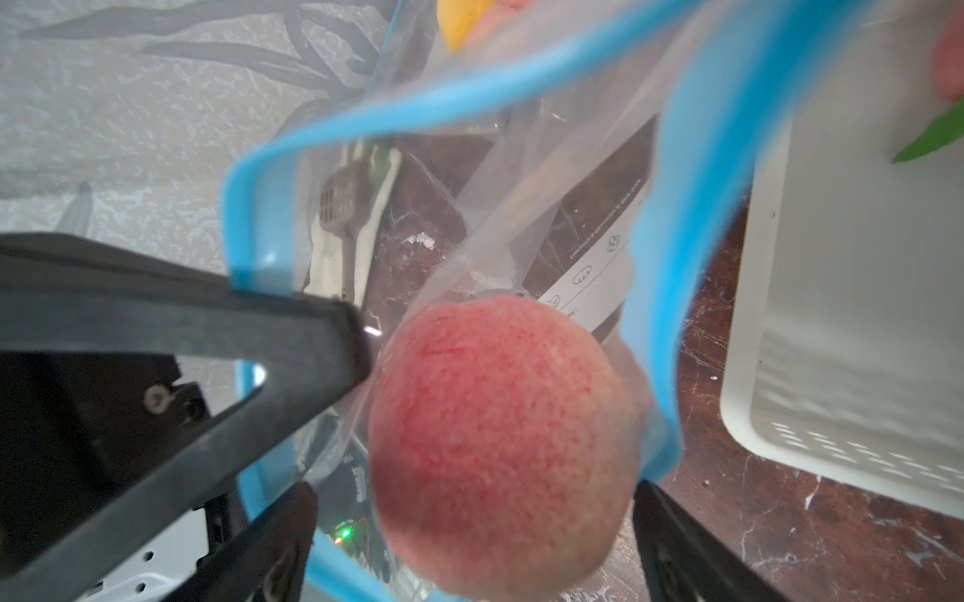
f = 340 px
To get my fingers lined up with the red peach located at (501, 447), which way and how far do I move sideways?
Answer: right 0.7 centimeters
In the wrist image, what vertical offset does the red peach located at (501, 447) have from the end effector's pointing axis?
Options: down 2.3 centimeters | up 2.3 centimeters
Answer: up 2.3 centimeters
What's the depth to the red peach located at (501, 447)?
Options: 15.3 centimeters | 8.0 centimeters | 29.0 centimeters
Answer: 8.0 centimeters
